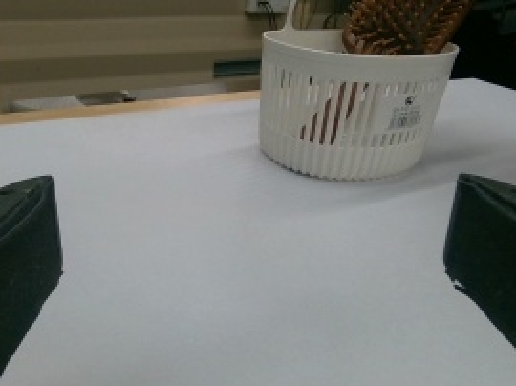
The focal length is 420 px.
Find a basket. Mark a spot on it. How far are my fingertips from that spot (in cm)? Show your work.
Where the fingertips would meet: at (242, 193), depth ≈ 11.4 cm
Basket: at (356, 109), depth ≈ 30.1 cm
Forward = object depth − fingertip depth = 30.1 − 11.4 = 18.7 cm
Right of the fingertips ≈ 9.9 cm
Down from the fingertips ≈ -4.9 cm
Distance = √(forward² + right² + down²) = √(18.7² + 9.9² + (-4.9)²) = 21.7 cm
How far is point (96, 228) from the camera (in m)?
0.265
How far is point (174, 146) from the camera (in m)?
0.384
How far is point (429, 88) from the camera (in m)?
0.306
